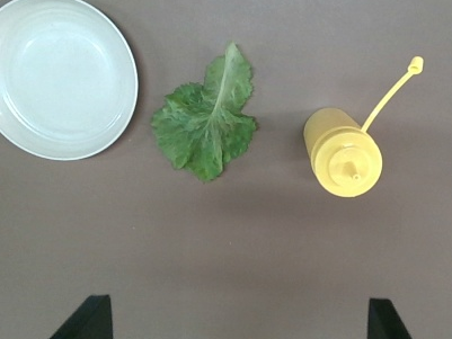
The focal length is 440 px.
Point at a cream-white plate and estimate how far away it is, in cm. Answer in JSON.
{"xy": [53, 64], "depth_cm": 53.4}
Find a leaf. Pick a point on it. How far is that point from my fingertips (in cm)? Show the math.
Where the fingertips would meet: at (244, 309), depth ≈ 16.4 cm
Leaf: at (201, 128), depth ≈ 53.8 cm
Forward = object depth - fingertip depth = 53.8 - 16.4 = 37.4 cm
Right of the fingertips ≈ -7.8 cm
Down from the fingertips ≈ -8.6 cm
Straight-line distance = √(forward² + right² + down²) = √(37.4² + (-7.8)² + (-8.6)²) = 39.2 cm
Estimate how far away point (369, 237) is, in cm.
58.6
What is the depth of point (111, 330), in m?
0.153
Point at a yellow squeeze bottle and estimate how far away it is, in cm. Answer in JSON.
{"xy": [346, 160], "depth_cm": 38.6}
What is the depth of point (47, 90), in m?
0.541
